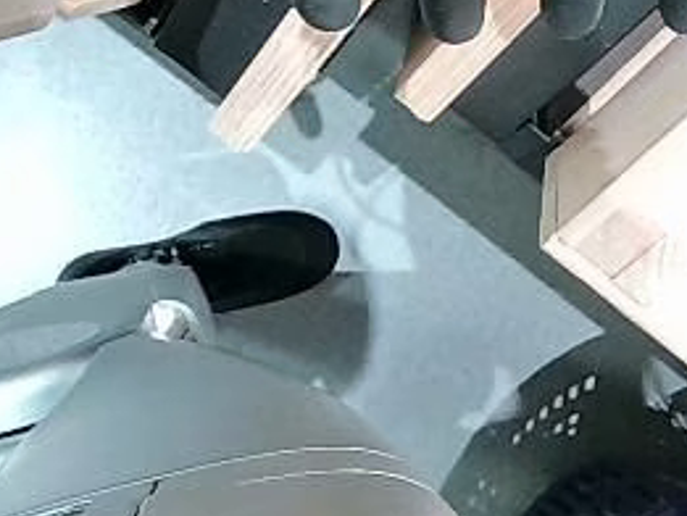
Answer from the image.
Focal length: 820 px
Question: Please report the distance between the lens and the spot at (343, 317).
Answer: The depth is 0.702 m.

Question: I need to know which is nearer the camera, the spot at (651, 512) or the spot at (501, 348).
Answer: The spot at (651, 512) sits closer.

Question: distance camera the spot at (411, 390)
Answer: Its depth is about 0.716 m.

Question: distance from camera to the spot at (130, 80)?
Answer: About 0.671 m from the camera.

